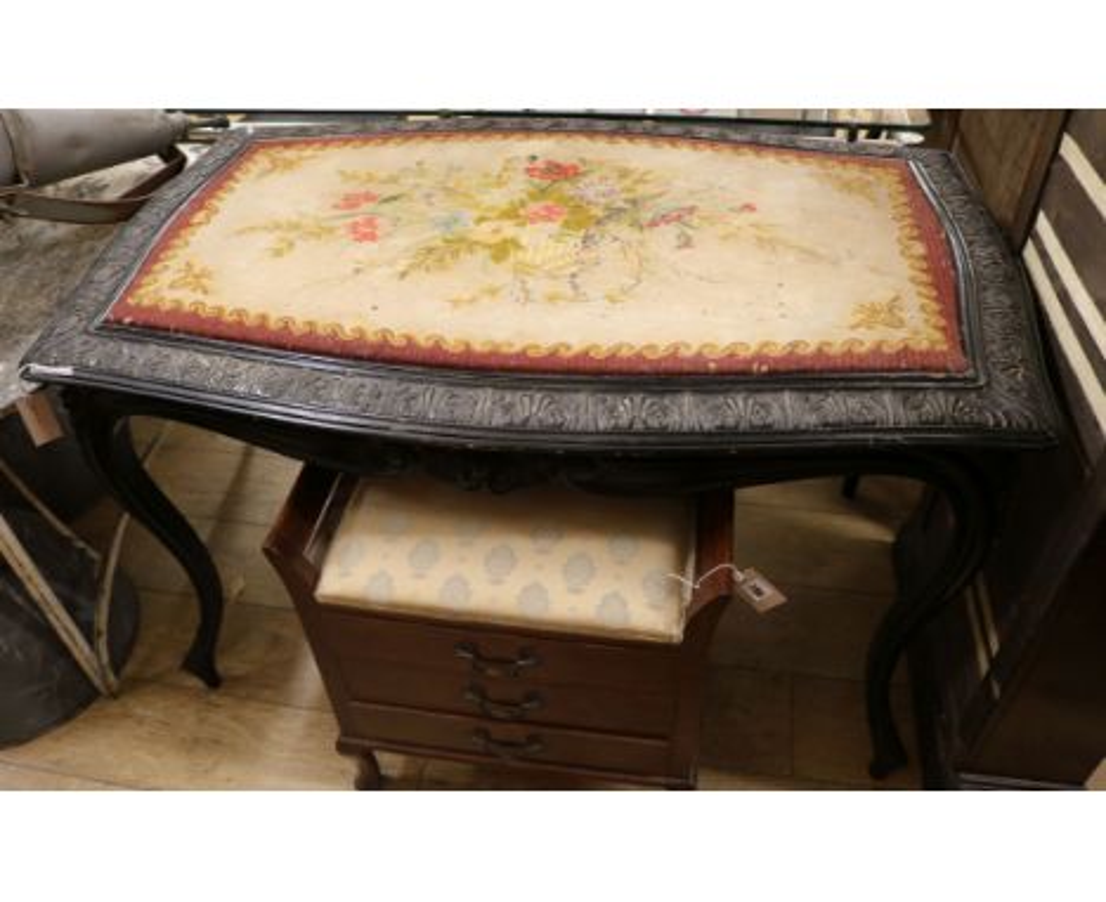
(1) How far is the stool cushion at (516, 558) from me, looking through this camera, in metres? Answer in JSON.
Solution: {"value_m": 1.406}
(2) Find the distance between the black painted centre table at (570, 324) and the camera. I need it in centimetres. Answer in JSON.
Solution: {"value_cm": 135.2}
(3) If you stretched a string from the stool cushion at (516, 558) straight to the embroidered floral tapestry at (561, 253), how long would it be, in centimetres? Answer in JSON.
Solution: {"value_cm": 36.8}
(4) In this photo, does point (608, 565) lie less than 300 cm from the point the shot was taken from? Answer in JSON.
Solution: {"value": true}
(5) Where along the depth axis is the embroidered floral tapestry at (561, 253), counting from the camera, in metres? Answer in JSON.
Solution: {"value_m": 1.453}
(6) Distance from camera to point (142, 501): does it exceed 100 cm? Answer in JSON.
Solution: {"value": true}
